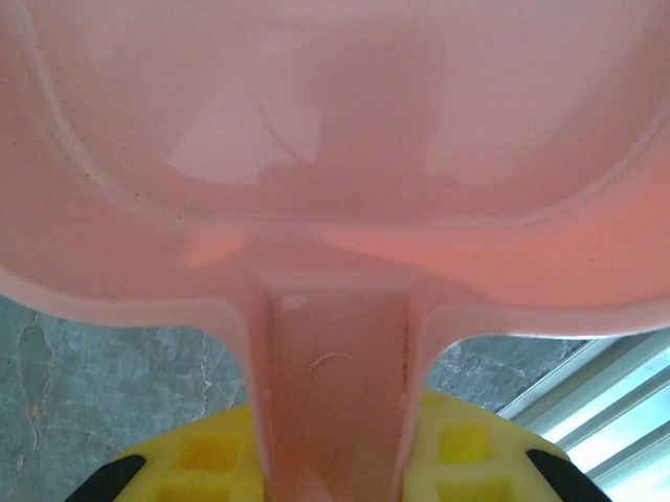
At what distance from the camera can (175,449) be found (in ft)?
0.215

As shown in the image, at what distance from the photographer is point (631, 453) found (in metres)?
0.214

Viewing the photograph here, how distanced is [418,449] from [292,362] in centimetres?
2.5

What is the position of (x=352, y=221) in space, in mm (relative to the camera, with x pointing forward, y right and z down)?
(83, 4, -6)

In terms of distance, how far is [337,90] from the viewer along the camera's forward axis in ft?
0.250

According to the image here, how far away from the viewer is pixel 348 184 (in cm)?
8.1

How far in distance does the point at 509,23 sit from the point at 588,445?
224 millimetres

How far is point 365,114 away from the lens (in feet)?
0.254

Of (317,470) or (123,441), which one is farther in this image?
(123,441)

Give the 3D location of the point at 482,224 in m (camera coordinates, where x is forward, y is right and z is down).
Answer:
(0.081, 0.030, -0.005)

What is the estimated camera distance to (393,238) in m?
0.077

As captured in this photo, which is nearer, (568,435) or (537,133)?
(537,133)

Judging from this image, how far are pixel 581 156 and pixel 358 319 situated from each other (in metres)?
0.055

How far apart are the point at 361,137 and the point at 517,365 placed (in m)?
0.159

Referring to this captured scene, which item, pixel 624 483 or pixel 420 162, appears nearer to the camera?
pixel 420 162

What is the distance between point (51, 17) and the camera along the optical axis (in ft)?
0.243

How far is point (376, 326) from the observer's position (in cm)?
6.1

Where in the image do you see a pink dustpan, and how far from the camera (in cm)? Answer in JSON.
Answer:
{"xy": [335, 156], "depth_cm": 8.0}
